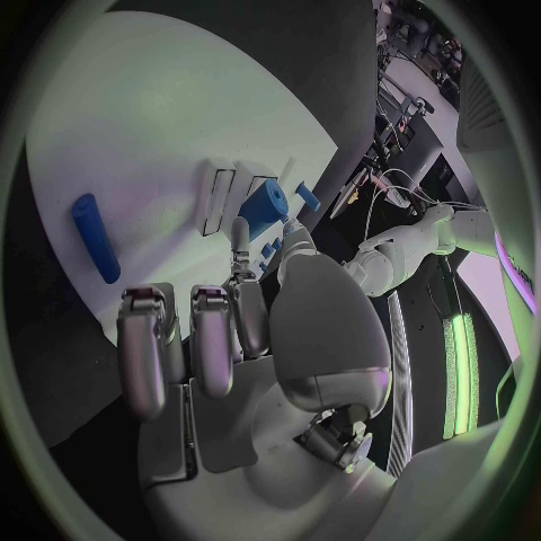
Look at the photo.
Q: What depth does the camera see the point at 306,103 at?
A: around 11.7 cm
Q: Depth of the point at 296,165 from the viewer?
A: around 18.6 cm
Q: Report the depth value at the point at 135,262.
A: around 9.7 cm
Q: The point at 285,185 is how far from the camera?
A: around 19.3 cm
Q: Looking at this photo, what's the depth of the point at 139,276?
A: around 10.8 cm
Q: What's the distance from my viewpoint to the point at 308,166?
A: around 21.3 cm
